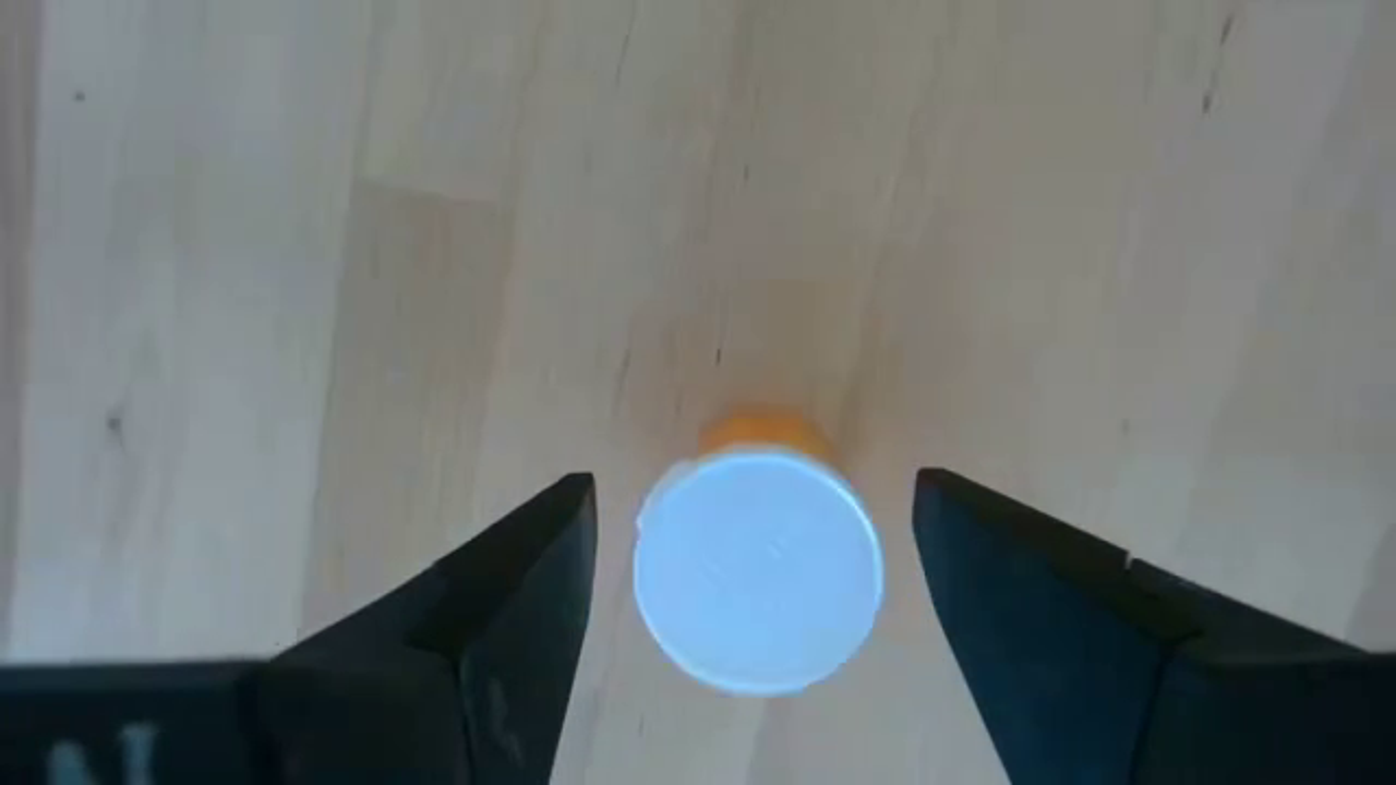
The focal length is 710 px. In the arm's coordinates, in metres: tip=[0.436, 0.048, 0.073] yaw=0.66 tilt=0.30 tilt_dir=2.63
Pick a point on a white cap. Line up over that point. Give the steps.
White cap: pixel (757, 552)
Where the gripper would land: (767, 484)
Error right in the image ≈ -0.001 m
Error up in the image ≈ -0.013 m
Image right, in the arm's axes = (cos(yaw), sin(yaw)) = (cos(0.66), sin(0.66)) = (0.790, 0.613)
Image up, in the arm's axes = (-sin(yaw), cos(yaw)) = (-0.613, 0.790)
Move = error right · image right + error up · image up = -0.001 · (0.790, 0.613) + (-0.013) · (-0.613, 0.790) = (0.007, -0.011) m
Target = tip + move = (0.436, 0.048) + (0.007, -0.011) = (0.443, 0.037) m
Length of the move = √(0.007² + (-0.011)²) = 0.013 m
Already lined up (within 0.02 m)? 0.013 < 0.02, so yes
